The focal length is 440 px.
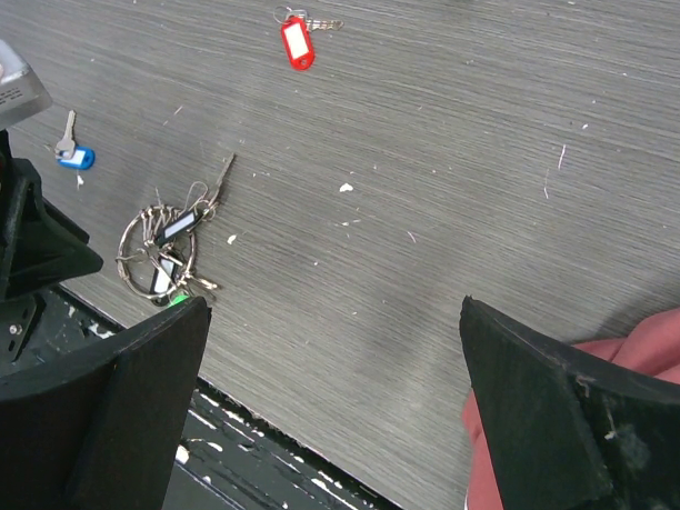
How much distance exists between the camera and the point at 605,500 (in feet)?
0.238

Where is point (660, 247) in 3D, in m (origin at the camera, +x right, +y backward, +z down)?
(0.200, -0.270, -0.005)

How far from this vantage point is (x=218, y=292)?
366 millimetres

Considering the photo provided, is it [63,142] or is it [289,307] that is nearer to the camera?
[289,307]

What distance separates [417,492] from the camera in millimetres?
298

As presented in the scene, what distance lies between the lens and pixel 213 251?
0.372 metres

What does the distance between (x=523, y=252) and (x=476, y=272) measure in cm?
3.4

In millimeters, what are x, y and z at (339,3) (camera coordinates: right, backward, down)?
(0, -363, -210)

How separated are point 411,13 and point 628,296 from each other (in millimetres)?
259

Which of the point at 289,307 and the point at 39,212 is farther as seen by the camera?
the point at 289,307

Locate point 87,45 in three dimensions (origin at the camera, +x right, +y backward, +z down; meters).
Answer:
(-0.264, -0.451, -0.220)

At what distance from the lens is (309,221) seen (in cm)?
34.7

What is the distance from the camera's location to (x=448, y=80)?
1.069ft

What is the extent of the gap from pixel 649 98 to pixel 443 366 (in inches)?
8.74

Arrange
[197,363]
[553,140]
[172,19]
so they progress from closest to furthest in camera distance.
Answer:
[197,363] → [553,140] → [172,19]

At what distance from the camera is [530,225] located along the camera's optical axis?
296mm

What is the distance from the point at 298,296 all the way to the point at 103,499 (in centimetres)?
25.9

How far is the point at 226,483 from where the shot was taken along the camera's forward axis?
343 millimetres

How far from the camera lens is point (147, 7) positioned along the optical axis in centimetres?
43.1

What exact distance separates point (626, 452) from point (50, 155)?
0.534 meters

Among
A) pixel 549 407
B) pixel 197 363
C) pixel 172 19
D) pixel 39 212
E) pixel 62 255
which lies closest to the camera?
pixel 549 407

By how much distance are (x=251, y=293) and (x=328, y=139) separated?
0.139m
